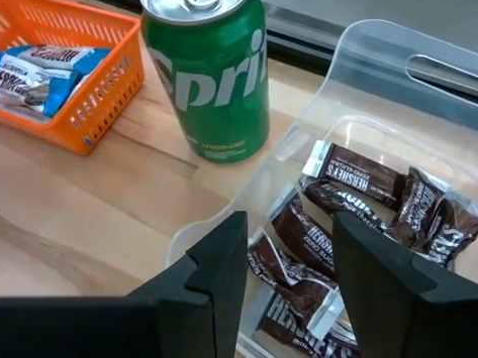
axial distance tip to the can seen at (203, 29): 6.7cm.
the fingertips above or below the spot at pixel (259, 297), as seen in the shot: Above.
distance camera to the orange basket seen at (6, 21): 29.0cm.
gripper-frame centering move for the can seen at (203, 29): Left: 3.9cm, up: 6.5cm.
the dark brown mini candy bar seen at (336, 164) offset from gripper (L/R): Right: 3.6cm.
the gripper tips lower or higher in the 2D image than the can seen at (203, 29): Lower.
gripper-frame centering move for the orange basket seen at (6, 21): Left: 24.2cm, up: 8.2cm.
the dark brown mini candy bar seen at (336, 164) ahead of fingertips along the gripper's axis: 11.8cm.
